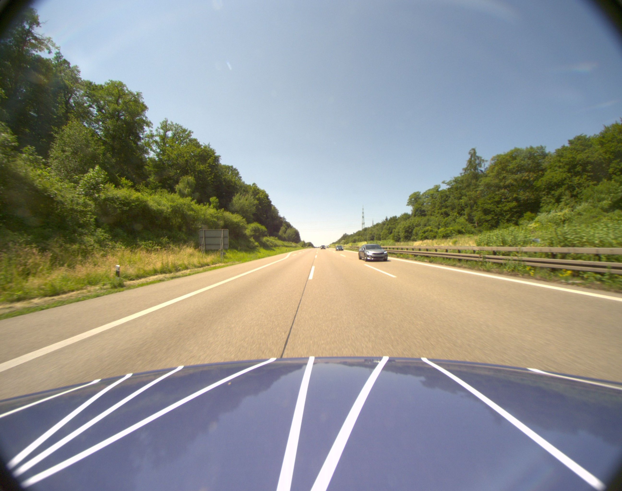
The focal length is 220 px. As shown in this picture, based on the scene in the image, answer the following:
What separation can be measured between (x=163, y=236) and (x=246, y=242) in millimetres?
20177

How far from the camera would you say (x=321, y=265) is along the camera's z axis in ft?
56.4

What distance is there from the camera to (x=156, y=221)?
834 inches

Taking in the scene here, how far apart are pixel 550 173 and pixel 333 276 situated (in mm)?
74579

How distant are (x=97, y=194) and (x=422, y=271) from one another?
72.0 feet

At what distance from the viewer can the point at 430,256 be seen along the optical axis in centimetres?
1603

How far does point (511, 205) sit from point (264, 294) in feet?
265

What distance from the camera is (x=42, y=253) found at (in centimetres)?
1037

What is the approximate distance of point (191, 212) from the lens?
26.3m

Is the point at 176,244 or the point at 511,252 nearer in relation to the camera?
the point at 511,252

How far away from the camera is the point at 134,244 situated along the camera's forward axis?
1646cm

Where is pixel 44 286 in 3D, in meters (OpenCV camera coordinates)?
(-9.87, 1.43, 8.06)

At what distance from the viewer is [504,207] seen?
7043 centimetres

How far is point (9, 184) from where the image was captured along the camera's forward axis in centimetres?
1046

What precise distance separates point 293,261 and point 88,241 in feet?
48.4

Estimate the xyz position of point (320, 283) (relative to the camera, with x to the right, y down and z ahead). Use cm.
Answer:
(34, 155, 941)

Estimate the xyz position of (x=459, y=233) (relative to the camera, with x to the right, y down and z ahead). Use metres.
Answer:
(42.10, -4.10, 62.47)

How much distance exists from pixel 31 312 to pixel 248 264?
1498 centimetres

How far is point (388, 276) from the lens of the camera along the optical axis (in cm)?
1072

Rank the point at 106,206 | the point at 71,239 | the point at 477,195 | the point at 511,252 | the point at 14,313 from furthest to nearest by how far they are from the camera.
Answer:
the point at 477,195 > the point at 106,206 > the point at 71,239 > the point at 511,252 > the point at 14,313

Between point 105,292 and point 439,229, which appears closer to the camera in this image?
point 105,292

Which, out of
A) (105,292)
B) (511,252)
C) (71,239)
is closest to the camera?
(105,292)

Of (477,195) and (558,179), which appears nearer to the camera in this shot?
(558,179)
